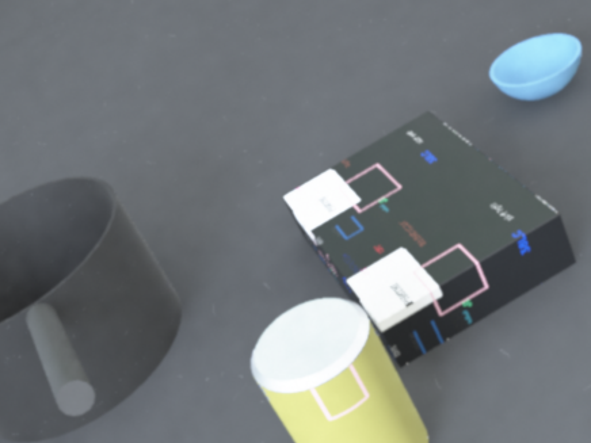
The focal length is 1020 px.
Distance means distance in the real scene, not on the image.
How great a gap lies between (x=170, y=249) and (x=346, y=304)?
0.392 metres

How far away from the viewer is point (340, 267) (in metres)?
0.741

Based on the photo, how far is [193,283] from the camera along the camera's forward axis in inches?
35.27

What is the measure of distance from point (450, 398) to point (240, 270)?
279 millimetres

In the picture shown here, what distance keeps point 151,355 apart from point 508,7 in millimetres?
526

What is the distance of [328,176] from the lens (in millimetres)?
849

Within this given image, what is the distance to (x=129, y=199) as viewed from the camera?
1.076 m

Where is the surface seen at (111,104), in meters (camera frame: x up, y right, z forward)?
(0.146, -0.231, 1.304)

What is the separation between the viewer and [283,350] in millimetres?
586

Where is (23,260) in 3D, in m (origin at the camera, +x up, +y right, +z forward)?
(-0.036, -0.246, 0.933)

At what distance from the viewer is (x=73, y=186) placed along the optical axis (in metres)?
0.891

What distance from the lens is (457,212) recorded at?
2.410 feet

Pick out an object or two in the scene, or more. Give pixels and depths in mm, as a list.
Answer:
- can (340, 398): 565 mm
- pot (15, 271): 933 mm
- box (427, 235): 728 mm

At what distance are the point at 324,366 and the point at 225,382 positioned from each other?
0.731ft

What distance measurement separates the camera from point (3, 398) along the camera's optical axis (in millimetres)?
781
